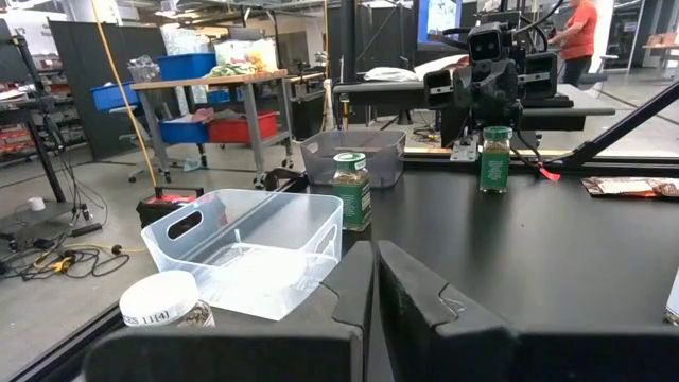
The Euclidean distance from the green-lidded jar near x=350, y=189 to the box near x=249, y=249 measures sixteen centimetres.
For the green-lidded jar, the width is five centimetres.
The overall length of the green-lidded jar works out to eleven centimetres.
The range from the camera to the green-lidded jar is forty-eight centimetres.
